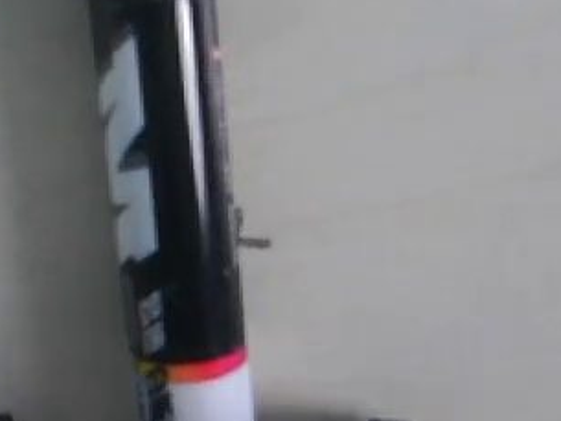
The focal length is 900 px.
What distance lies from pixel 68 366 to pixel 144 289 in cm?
2.6

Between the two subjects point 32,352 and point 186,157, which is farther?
point 32,352

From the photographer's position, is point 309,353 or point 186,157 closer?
point 186,157

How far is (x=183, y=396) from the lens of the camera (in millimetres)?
105

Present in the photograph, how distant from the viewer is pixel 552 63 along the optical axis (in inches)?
4.55

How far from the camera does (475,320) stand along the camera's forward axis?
0.123 meters

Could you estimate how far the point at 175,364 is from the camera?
10.4 centimetres

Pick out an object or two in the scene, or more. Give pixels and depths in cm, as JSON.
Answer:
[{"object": "marker", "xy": [184, 306], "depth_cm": 10.2}]

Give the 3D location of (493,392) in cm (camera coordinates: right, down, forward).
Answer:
(2.9, 2.5, 12.5)

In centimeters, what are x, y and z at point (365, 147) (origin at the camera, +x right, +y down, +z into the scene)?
(1.1, -0.8, 11.6)

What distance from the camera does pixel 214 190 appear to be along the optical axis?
0.102 metres

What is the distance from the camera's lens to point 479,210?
119 mm

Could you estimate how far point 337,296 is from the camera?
0.396 ft

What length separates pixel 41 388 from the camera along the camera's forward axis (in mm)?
122
